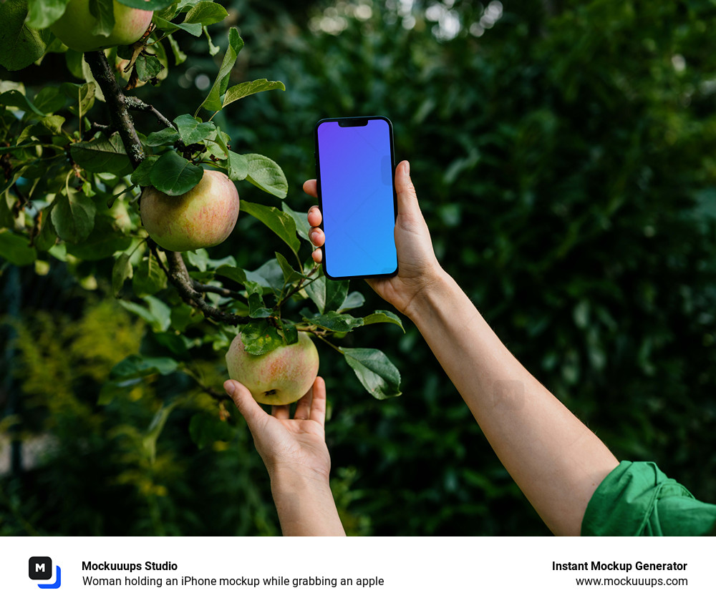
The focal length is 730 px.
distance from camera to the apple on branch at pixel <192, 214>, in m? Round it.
0.56
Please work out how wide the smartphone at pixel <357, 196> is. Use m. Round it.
0.07
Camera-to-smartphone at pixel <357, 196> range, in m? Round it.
0.70
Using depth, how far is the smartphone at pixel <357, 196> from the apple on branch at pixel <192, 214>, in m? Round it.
0.19
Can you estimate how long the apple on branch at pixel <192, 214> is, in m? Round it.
0.08
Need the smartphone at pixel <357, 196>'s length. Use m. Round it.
0.15
